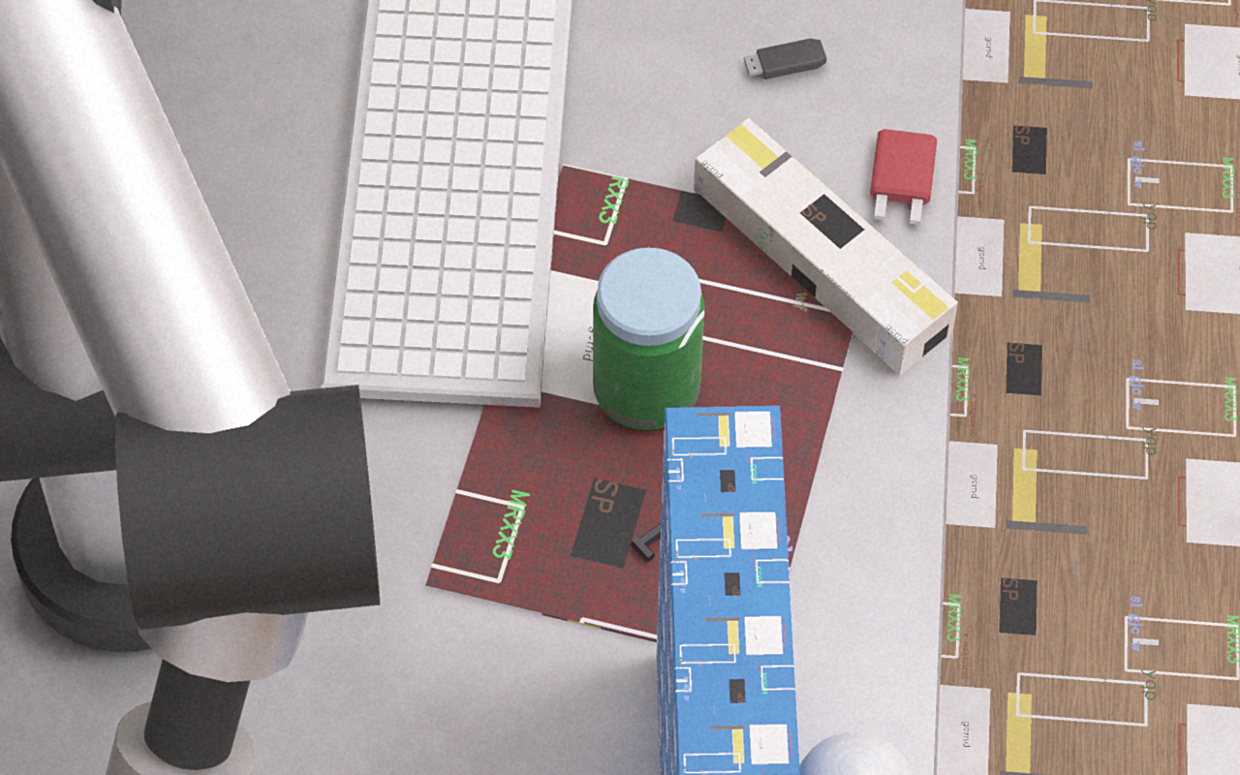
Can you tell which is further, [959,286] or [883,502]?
[959,286]

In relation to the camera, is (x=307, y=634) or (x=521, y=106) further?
(x=521, y=106)

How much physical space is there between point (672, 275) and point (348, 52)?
332mm

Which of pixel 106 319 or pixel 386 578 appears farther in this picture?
pixel 386 578

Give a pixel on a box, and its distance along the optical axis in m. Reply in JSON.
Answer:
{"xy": [825, 246], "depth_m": 2.011}

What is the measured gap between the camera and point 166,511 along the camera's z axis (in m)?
1.448

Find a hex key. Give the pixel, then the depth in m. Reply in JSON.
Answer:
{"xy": [645, 542], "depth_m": 1.939}

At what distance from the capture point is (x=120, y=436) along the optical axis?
1463 millimetres

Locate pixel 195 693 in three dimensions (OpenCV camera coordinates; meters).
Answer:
(-0.194, 0.139, 1.528)

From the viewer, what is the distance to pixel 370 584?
4.830 ft

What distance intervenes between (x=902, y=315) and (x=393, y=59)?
367mm

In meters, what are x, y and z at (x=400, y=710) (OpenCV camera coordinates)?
(-0.124, 0.182, 1.894)

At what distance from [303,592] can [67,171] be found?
0.694 ft

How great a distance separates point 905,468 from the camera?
6.481ft

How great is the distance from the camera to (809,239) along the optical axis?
6.606 ft

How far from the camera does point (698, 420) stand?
5.461 ft

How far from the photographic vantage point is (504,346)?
199.4 centimetres

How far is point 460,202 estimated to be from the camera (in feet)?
6.710

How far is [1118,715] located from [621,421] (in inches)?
37.35
